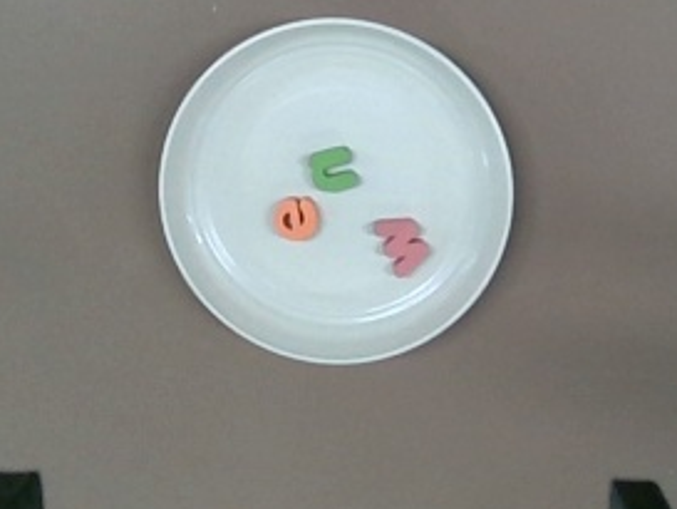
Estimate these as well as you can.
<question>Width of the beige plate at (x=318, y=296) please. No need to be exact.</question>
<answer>approximately 8 inches</answer>
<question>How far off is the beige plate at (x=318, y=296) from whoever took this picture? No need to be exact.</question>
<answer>approximately 22 inches</answer>
